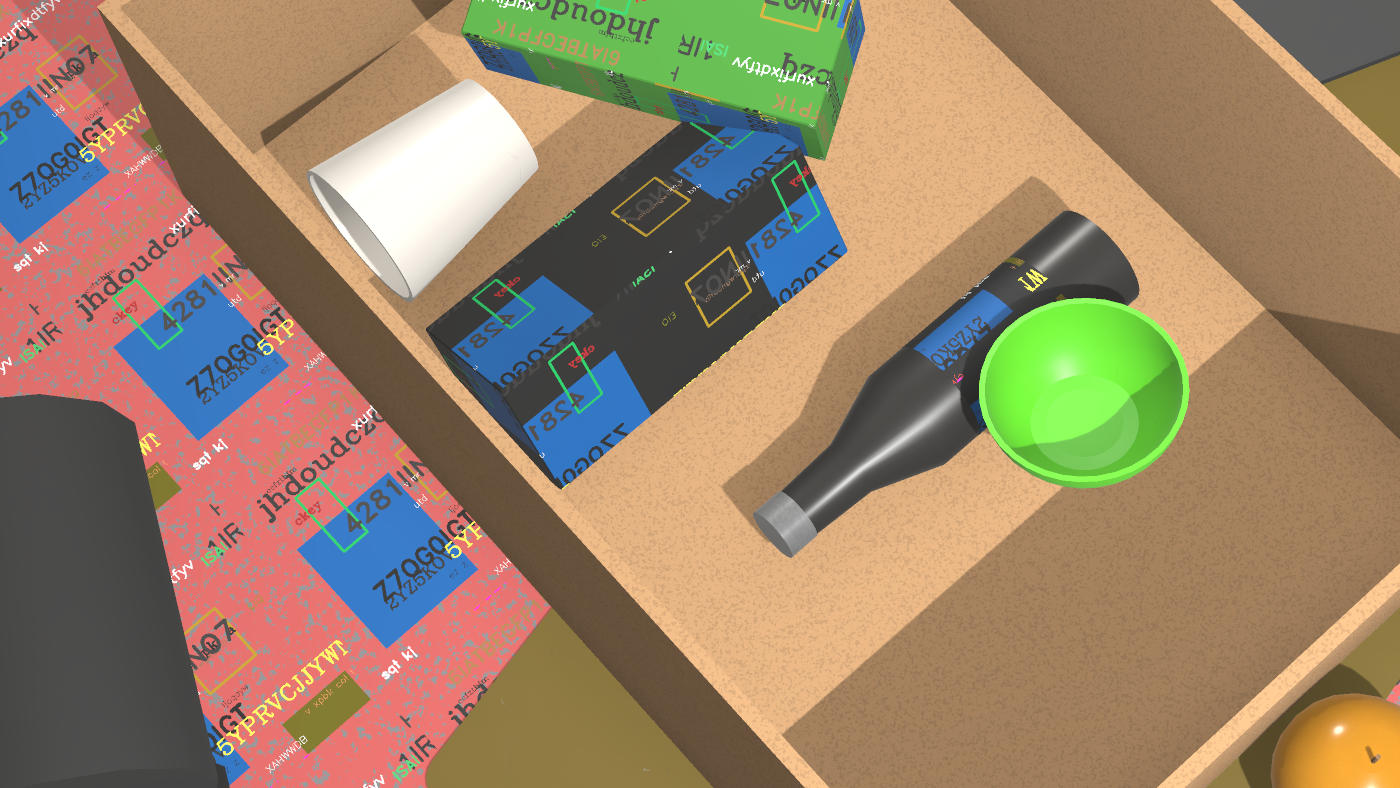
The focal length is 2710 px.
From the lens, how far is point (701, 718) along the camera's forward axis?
1248 mm

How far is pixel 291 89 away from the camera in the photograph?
1.46m

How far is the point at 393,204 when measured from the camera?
54.50 inches

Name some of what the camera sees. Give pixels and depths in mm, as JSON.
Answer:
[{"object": "bowl", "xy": [1084, 392], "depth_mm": 1387}, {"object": "bottle", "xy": [942, 379], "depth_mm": 1375}]

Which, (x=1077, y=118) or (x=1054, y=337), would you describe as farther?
(x=1077, y=118)

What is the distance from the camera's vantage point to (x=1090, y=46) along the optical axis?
1.41 m

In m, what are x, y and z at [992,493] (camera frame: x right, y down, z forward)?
(0.153, 0.052, 1.418)

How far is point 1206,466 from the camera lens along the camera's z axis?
142.2cm

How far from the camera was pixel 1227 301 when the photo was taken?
4.767 feet

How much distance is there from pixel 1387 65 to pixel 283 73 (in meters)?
0.60

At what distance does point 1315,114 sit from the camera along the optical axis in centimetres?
126.3

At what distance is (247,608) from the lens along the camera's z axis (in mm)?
1403

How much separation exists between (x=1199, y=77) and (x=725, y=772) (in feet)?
1.35

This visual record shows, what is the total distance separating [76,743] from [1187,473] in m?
0.80

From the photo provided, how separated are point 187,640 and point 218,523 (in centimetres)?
6.4

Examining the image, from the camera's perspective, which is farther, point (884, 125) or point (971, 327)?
point (884, 125)

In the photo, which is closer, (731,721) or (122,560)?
(122,560)

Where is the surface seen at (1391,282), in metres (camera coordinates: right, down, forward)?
(0.335, -0.054, 1.315)
